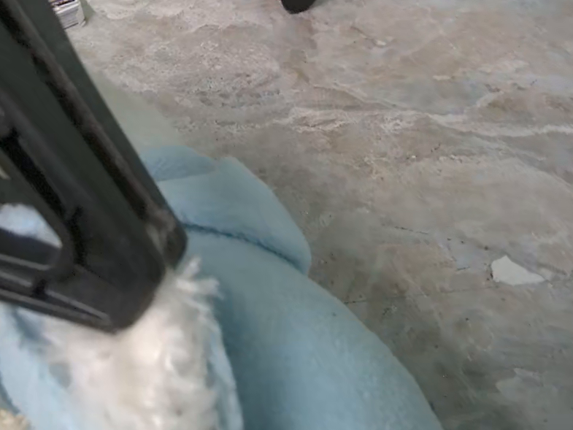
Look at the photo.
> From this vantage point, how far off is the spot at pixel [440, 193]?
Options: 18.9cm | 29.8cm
29.8cm
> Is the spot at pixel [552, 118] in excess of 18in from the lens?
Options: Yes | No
No
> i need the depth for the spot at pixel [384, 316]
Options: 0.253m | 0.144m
0.253m
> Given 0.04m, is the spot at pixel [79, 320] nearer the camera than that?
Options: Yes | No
No
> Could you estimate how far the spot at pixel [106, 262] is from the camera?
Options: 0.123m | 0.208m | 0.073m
0.073m
